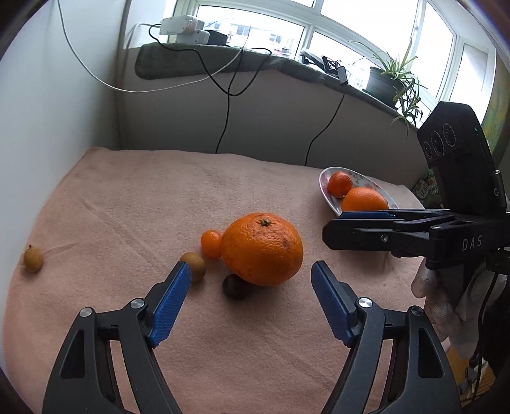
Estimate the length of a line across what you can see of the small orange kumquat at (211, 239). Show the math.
Physical span ≈ 2.9 cm
Edges: (210, 258), (212, 229)
Span in the image = √((212 − 210)² + (258 − 229)²) = 29 px
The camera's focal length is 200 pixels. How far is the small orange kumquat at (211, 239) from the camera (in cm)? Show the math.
Depth = focal length × physical span / span in the image = 200 × 2.9 / 29 = 20.0 cm
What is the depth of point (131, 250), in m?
0.171
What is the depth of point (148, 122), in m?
0.384
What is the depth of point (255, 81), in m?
0.360
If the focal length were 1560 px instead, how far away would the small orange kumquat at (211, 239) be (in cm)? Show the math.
Depth = focal length × physical span / span in the image = 1560 × 2.9 / 29 = 156.0 cm
